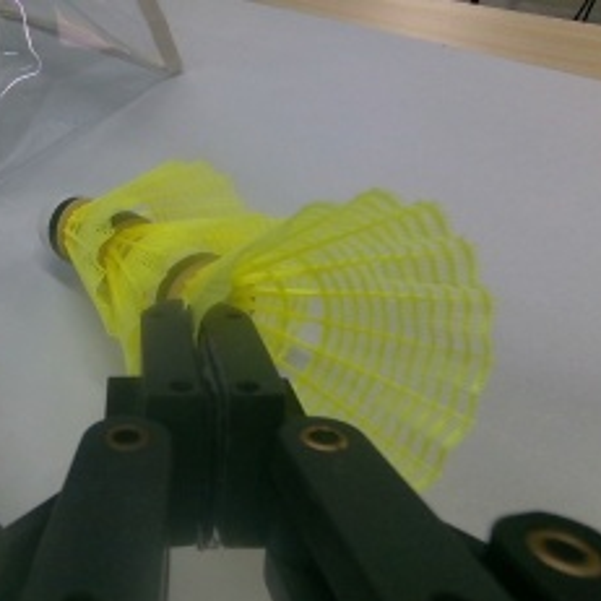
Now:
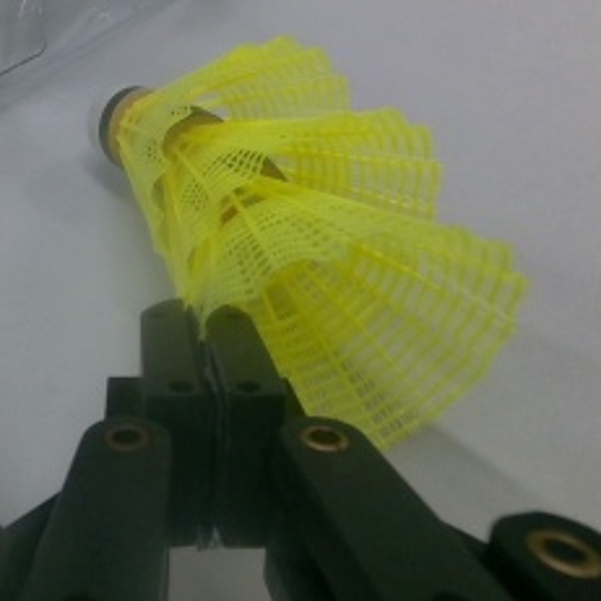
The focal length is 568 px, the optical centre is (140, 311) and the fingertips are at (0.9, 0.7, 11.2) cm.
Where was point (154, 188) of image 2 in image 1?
[102, 279]
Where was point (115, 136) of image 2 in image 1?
[63, 237]
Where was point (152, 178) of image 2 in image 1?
[98, 271]
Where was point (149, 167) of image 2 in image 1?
[95, 262]
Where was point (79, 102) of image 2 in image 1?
[29, 210]
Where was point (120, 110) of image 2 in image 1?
[66, 215]
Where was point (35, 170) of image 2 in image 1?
out of view
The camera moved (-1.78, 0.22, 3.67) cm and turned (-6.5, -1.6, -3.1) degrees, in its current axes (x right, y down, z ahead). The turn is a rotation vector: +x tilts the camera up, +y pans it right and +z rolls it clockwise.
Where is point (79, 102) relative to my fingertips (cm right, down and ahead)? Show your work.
In image 1: (29, 210)
Lens distortion: small
With the camera's turn undone = (29, 210) rotated by (6.5, 1.6, 3.1) degrees = (50, 137)
Shift in y = 137 - 102 = 35 px
Pixels from centre = 137 - 311 = -174 px
Depth = (focal length * move down - pixels from centre * move ahead) / shift = (568 * 0.22 - (-174) * 3.67) / 35 = (124.96 - (-638.58)) / 35 = 763.54 / 35 = 21.8 cm
Right of the camera = (x - centre x) * depth / focal length = (79 - 140) * 21.8 / 568 = -2.3 cm
Down from the camera = (y - centre y) * depth / focal length = (102 - 311) * 21.8 / 568 = -8.0 cm
From the fingertips = (right, down, depth) - fingertips = (-2.3, -8.0, 21.8) - (0.9, 0.7, 11.2) = (-3.2, -8.7, 10.6) cm
Between the fingers? no
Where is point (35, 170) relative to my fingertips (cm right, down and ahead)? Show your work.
In image 1: out of view, so can't triangulate
Estimated depth ≈ 20.4 cm
Right of the camera = (x - centre x) * depth / focal length = (35 - 140) * 20.4 / 568 = -3.8 cm
Down from the camera = (y - centre y) * depth / focal length = (170 - 311) * 20.4 / 568 = -5.1 cm
From the fingertips = (right, down, depth) - fingertips = (-3.8, -5.1, 20.4) - (0.9, 0.7, 11.2) = (-4.7, -5.8, 9.2) cm
Between the fingers? no
